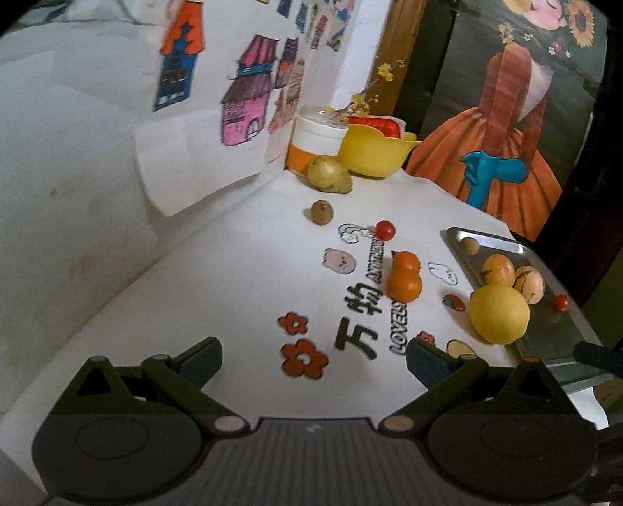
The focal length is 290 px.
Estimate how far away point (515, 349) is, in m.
0.232
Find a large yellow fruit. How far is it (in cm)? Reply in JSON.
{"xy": [498, 310], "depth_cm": 21.3}
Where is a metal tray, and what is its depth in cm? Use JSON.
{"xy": [550, 338], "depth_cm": 25.7}
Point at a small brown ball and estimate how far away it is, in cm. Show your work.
Pixel: (321, 209)
Opposite edges: (322, 200), (322, 225)
Size in pixels = 225 − 200 = 25 px
Actual size ≈ 2.8 cm
Depth = focal length × actual size ÷ size in pixels = 290 × 2.8 ÷ 25 = 32.5 cm
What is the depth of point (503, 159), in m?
0.749
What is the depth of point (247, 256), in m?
0.244
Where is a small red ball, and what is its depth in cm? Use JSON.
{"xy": [384, 231], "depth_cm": 32.9}
